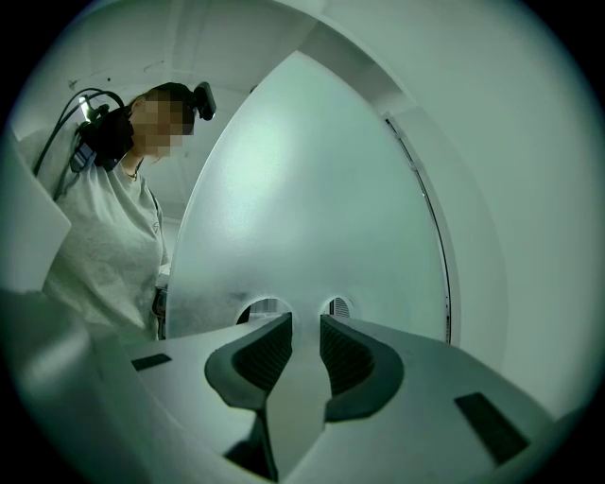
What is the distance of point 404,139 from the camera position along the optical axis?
0.662 m

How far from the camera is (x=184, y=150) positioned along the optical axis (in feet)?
6.259

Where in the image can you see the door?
(302,189)

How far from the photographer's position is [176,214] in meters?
3.816
